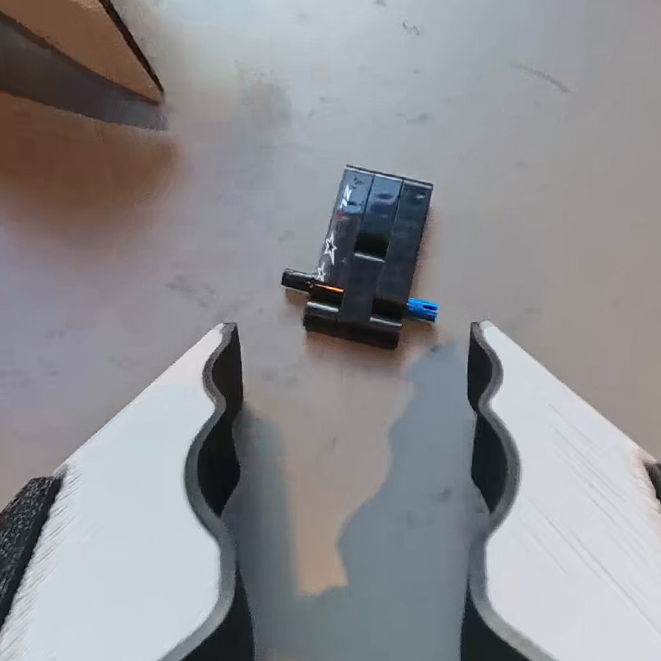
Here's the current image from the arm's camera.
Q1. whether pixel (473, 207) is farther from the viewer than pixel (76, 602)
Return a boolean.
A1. True

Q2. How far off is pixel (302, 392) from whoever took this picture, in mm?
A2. 158 millimeters.

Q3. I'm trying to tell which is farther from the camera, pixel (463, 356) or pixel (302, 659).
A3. Pixel (463, 356).

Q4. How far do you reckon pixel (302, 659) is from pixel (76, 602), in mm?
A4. 79 millimeters.

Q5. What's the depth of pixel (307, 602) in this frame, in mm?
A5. 139 millimeters.

